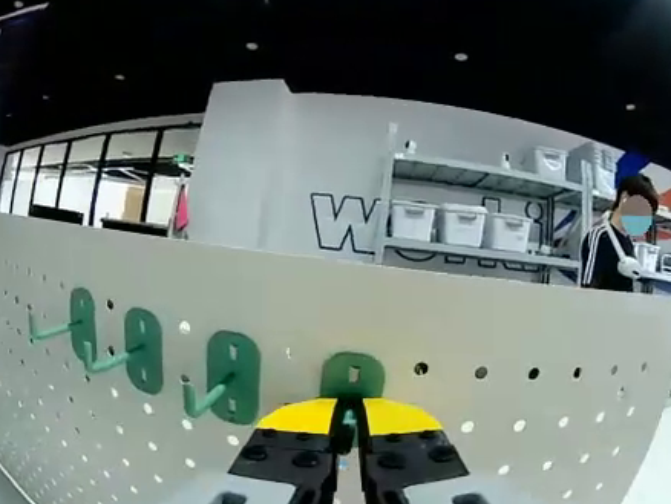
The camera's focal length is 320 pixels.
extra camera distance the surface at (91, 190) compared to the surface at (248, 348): 3.33 m.
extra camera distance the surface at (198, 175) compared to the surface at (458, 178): 0.38 m.
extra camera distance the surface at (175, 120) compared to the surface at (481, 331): 3.06 m.
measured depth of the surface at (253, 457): 0.07 m.
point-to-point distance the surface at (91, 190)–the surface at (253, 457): 4.83 m.
